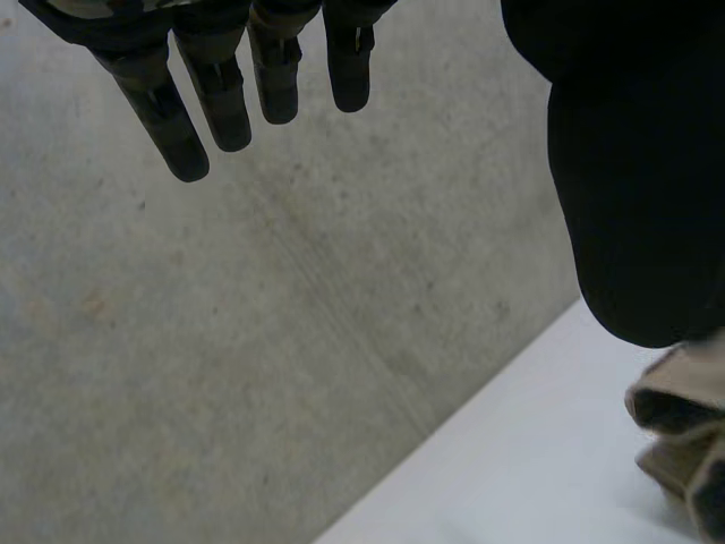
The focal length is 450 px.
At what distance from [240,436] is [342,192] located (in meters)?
0.37

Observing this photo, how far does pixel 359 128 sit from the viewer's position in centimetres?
68.9

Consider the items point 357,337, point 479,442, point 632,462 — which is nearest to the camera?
point 632,462

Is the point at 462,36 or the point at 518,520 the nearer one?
the point at 518,520

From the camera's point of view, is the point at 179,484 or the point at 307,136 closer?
the point at 179,484

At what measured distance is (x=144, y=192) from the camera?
593 millimetres

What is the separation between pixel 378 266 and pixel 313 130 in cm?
22.8

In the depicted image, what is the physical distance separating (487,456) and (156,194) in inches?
20.70

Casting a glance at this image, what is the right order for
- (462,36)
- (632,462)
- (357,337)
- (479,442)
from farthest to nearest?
(462,36) > (357,337) > (479,442) > (632,462)

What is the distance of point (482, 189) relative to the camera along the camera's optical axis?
0.72 m

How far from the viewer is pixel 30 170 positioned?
1.846ft

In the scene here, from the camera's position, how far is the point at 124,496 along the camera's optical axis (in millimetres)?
526

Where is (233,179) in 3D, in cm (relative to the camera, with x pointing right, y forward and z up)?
(-18.3, 62.6, 13.6)

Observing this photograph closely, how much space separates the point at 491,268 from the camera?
2.302 feet

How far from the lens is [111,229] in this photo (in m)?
0.57

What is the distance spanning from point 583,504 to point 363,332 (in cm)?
35.9

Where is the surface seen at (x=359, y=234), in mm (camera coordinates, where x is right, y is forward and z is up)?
(-6, 658, 62)

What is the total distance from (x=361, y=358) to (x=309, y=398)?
0.09m

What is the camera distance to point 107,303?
55.8 centimetres

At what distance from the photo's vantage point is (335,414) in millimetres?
604

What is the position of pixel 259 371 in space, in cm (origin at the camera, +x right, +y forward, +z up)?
(-13.7, 58.9, -12.7)

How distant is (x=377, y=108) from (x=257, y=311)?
1.207ft

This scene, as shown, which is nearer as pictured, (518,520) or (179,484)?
(518,520)
